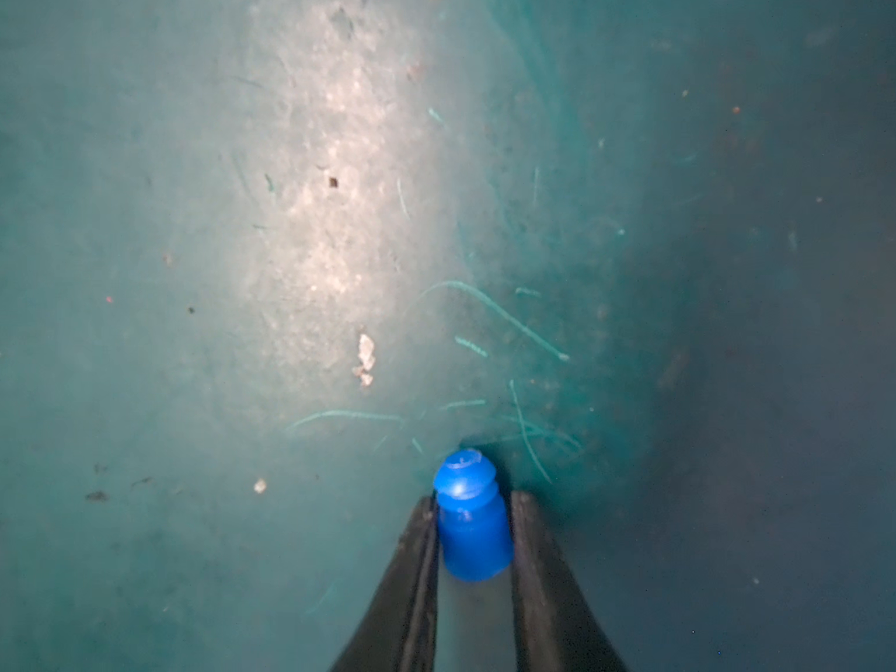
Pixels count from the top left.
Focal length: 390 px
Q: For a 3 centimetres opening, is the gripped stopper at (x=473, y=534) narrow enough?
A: Yes
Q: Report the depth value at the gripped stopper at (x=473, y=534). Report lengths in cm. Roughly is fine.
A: 8
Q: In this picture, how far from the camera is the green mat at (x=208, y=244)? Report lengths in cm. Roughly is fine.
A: 9
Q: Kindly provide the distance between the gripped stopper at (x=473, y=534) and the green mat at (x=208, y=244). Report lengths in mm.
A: 88
